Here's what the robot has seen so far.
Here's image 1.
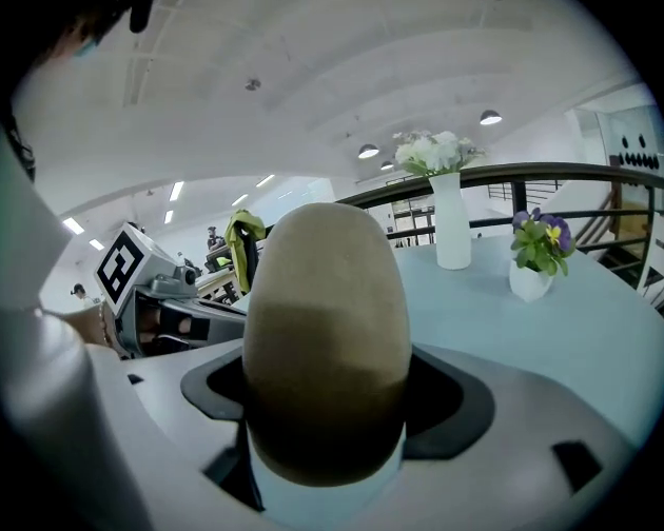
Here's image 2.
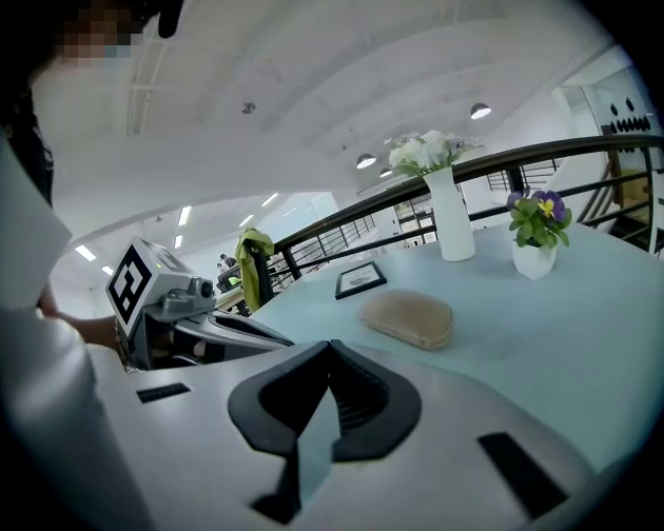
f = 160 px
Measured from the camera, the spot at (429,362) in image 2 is 0.164 meters away.
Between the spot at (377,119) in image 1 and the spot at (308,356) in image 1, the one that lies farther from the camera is the spot at (377,119) in image 1.
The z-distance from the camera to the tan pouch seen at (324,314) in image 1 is 0.074 meters.
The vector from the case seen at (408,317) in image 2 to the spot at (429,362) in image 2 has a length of 0.069 meters.
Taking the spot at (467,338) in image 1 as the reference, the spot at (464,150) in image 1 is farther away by 0.035 meters.
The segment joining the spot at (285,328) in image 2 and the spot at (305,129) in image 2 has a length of 4.048 meters.
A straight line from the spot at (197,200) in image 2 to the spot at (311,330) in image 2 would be 2.852 meters long.
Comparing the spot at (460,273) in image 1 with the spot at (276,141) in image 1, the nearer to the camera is the spot at (460,273) in image 1.
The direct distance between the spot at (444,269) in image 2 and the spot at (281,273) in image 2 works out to 1.159 meters.
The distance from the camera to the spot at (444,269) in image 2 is 0.351 meters.
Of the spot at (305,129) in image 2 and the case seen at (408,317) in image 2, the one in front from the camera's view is the case seen at (408,317) in image 2.
